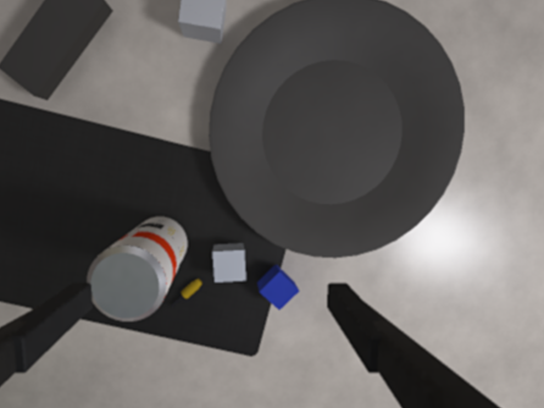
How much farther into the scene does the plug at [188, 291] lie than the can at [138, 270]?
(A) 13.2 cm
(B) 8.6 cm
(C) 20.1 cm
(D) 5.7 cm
A

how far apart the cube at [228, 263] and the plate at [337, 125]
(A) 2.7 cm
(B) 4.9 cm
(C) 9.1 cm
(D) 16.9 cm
D

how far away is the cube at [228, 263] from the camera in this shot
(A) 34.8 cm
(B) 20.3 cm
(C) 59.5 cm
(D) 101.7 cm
A

